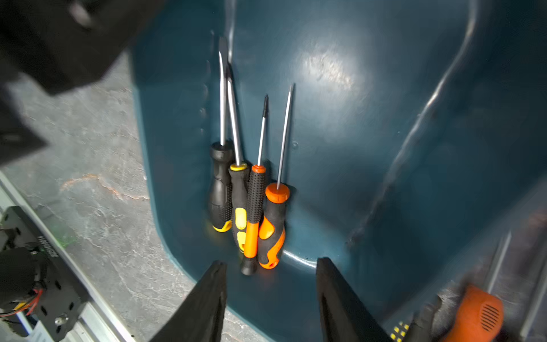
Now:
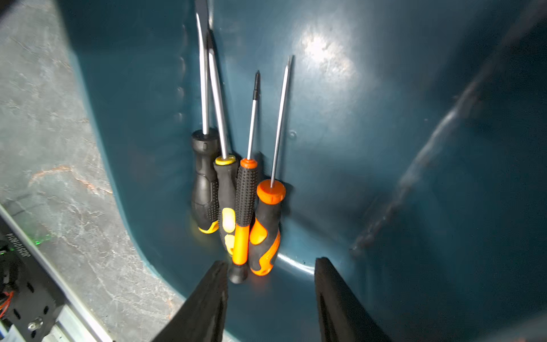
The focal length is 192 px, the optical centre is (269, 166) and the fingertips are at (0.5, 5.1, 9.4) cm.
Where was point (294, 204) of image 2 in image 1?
[297, 204]
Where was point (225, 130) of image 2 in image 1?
[239, 142]
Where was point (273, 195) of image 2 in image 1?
[279, 196]
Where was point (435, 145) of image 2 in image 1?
[406, 151]
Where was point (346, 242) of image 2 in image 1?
[342, 236]
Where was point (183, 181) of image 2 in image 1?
[201, 186]
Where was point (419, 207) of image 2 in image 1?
[399, 202]
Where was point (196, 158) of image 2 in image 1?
[214, 165]
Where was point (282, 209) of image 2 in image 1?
[287, 208]
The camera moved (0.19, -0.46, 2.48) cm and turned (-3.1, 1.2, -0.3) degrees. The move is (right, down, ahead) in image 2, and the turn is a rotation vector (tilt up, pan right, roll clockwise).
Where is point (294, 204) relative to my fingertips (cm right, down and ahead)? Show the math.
Same point in image 1: (297, 204)
Lens distortion: small
Corrected for the turn = (297, 204) rotated by (3.1, -1.2, 0.3) degrees = (292, 193)
Disparity in y = 193 - 204 = -11 px
Pixels from centre = 193 - 166 = 27 px
Depth = (focal length × move down - pixels from centre × move ahead) / disparity = (192 × (-0.46) - 27 × 2.48) / (-11) = (-88.32 - 66.96) / (-11) = -155.28 / (-11) = 14.1 cm
Right of the camera ≈ 1.8 cm
Down from the camera ≈ 2.6 cm
From the fingertips = (right, down, depth) - fingertips = (1.8, 2.6, 14.1) - (0.5, 5.1, 9.4) = (1.3, -2.5, 4.7) cm
If I closed now, would that point be between the fingertips? no
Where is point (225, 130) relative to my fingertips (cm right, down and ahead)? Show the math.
Same point in image 1: (239, 142)
Lens distortion: small
Corrected for the turn = (239, 142) rotated by (3.1, -1.2, 0.3) degrees = (235, 131)
Disparity in x = 235 - 225 = 10 px
Pixels from centre = 235 - 269 = -34 px
Depth = (focal length × move right - pixels from centre × move ahead) / disparity = (192 × 0.19 - (-34) × 2.48) / 10 = (36.48 - (-84.32)) / 10 = 120.8 / 10 = 12.1 cm
Right of the camera ≈ -2.8 cm
Down from the camera ≈ -2.1 cm
From the fingertips = (right, down, depth) - fingertips = (-2.8, -2.1, 12.1) - (0.5, 5.1, 9.4) = (-3.3, -7.2, 2.7) cm
If I closed now, would that point be between the fingertips? no
